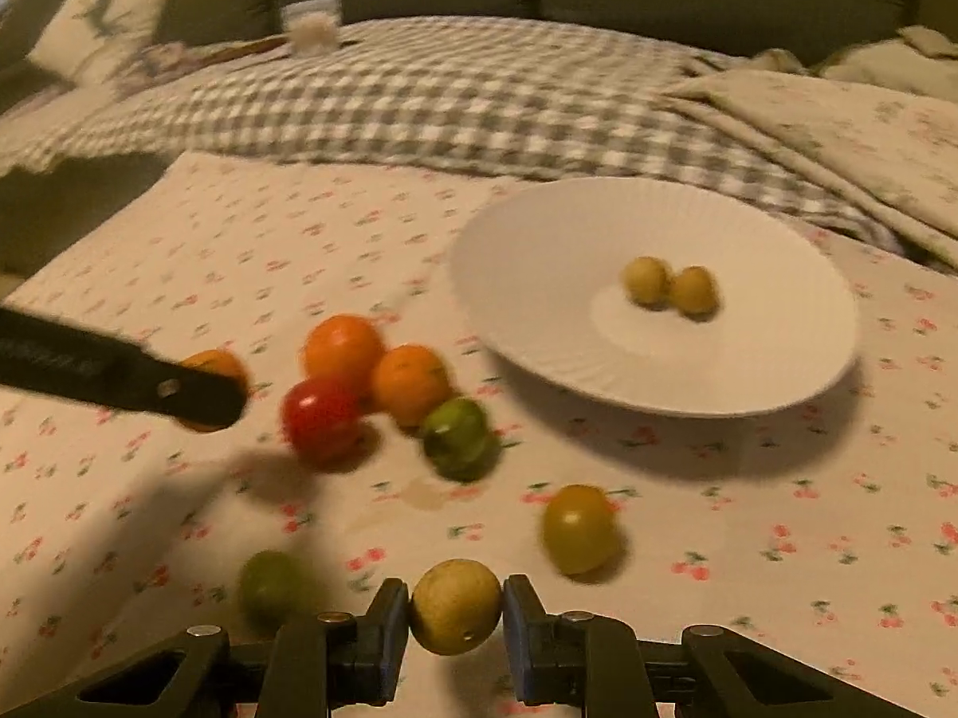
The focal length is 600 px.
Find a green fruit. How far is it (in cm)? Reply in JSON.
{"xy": [271, 584], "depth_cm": 19.4}
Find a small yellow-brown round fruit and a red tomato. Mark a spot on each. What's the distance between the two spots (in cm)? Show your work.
Small yellow-brown round fruit: pixel (457, 607), depth ~ 12.9 cm
Red tomato: pixel (321, 417), depth ~ 24.5 cm
Offset across the image ~ 7.5 cm
Depth offset = 24.5 - 12.9 = 11.6 cm
Total distance = sqrt(offset across the image**2 + depth offset**2) = sqrt(7.5**2 + 11.6**2) = 13.8 cm
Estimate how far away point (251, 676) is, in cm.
8.4
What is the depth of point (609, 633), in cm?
9.0
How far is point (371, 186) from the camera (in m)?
0.454
